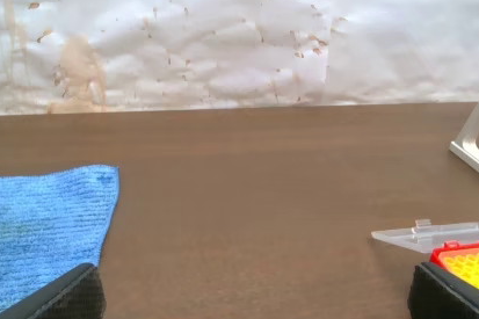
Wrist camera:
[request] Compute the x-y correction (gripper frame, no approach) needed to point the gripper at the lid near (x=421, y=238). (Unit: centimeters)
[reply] right: 15.7 cm, down: 17.0 cm
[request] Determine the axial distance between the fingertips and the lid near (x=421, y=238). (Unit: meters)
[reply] 0.228 m
